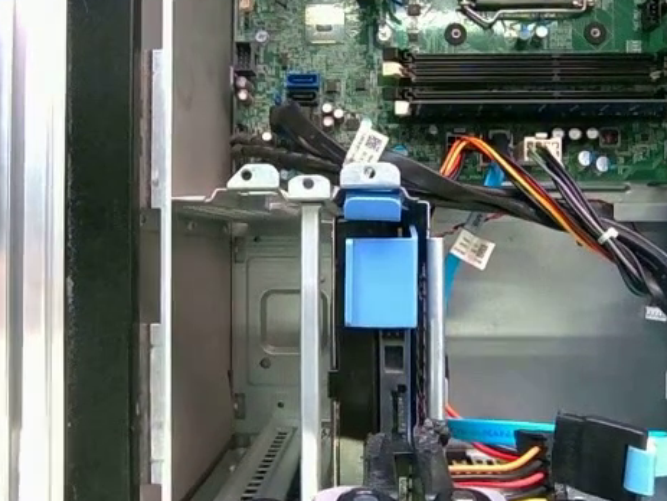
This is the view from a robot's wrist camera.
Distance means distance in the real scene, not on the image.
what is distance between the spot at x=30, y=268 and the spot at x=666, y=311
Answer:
338 mm
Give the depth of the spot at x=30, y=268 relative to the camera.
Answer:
344 mm
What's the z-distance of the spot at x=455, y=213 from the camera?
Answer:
271 mm
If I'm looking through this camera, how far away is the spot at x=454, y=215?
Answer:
271 mm
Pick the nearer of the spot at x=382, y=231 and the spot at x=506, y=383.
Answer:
the spot at x=382, y=231
